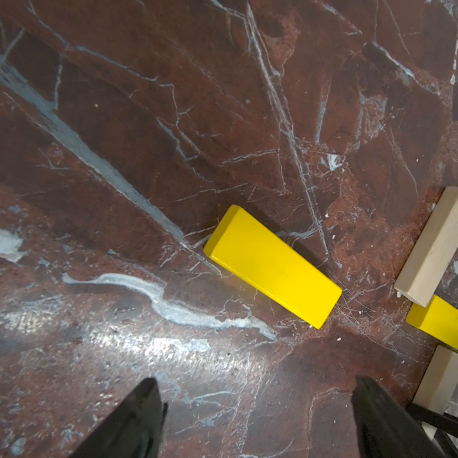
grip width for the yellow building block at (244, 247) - 3 centimeters.
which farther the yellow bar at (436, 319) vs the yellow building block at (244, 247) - The yellow bar.
